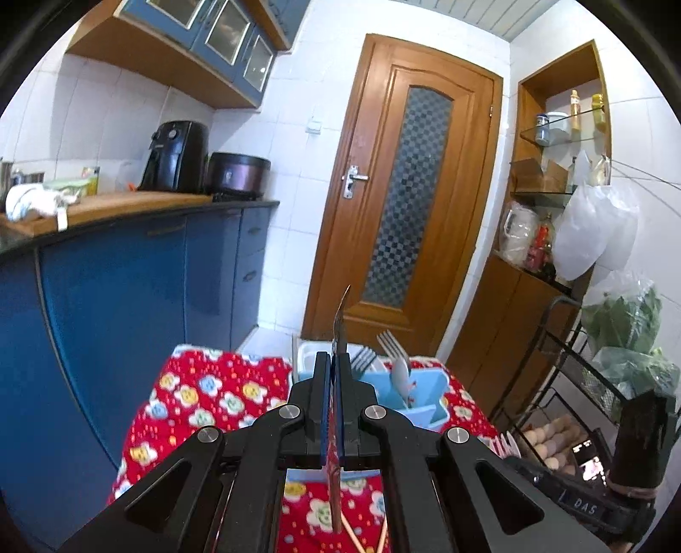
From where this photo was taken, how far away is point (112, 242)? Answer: about 37.6cm
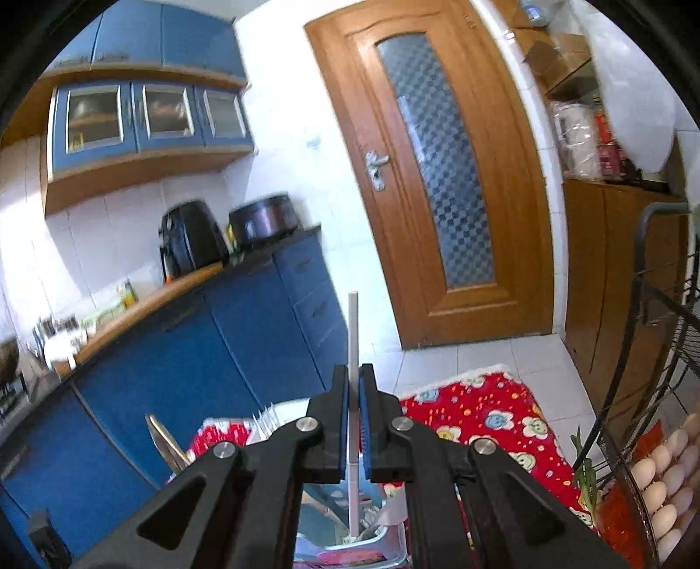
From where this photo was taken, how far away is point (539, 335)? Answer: about 117.3cm
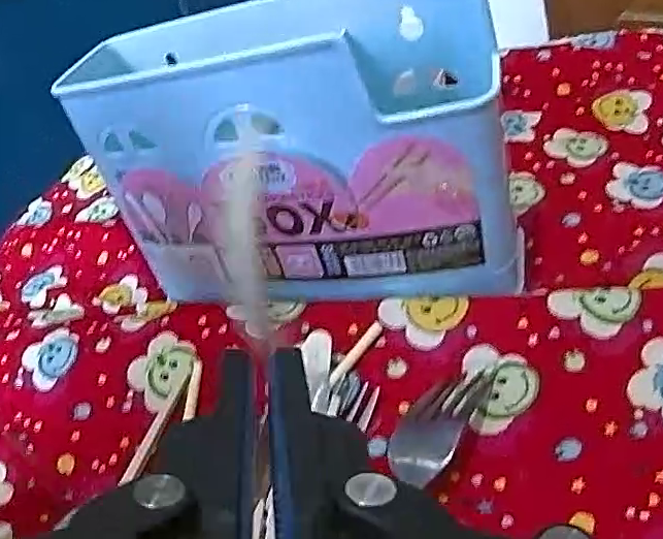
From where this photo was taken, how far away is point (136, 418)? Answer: about 27.8cm
